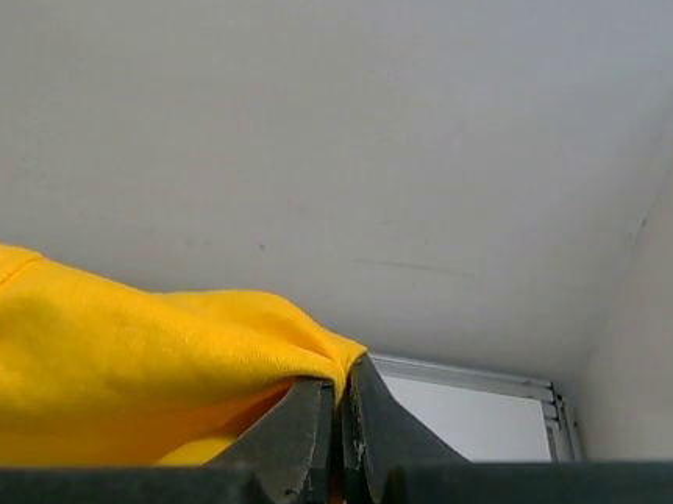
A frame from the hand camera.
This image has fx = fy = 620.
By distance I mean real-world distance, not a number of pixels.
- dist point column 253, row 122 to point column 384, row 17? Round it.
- 0.20 metres.
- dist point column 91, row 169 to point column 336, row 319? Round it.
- 0.41 metres.
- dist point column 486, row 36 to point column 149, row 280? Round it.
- 0.59 metres.
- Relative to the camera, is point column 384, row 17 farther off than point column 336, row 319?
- No.
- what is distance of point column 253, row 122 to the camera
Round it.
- 0.77 metres.
